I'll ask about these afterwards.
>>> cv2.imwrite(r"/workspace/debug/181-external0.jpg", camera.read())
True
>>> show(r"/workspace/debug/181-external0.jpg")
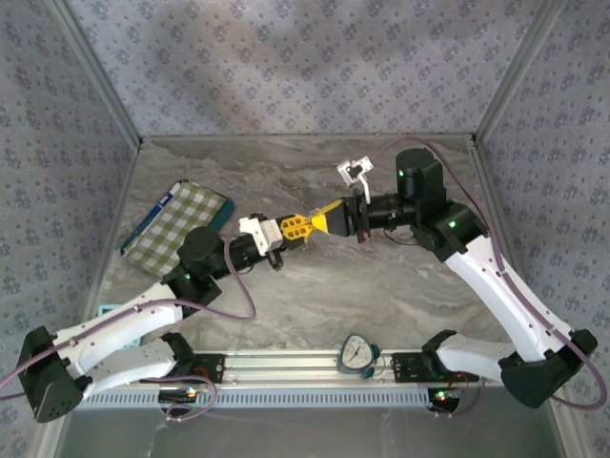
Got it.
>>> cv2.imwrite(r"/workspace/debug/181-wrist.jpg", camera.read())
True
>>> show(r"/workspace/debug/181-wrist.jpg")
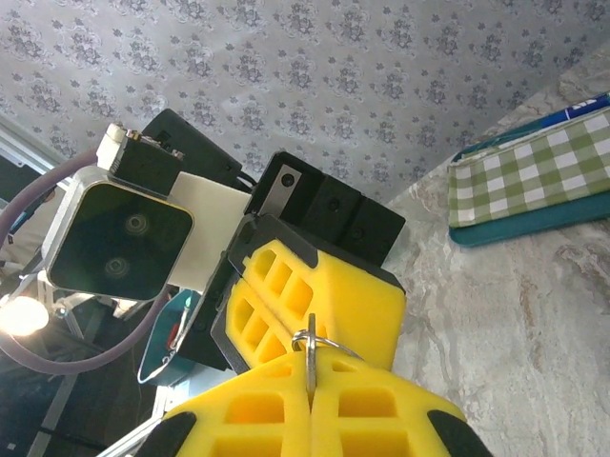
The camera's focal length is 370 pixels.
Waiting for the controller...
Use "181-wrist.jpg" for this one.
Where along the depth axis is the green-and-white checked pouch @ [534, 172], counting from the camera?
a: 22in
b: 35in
a
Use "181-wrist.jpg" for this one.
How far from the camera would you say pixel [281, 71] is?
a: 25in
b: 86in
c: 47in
a
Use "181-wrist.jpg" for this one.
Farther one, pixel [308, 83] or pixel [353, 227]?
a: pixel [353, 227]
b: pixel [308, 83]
b
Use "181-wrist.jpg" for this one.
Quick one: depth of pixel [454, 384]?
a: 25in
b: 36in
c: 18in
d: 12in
c
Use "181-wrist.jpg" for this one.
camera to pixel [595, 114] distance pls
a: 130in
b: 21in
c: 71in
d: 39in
b
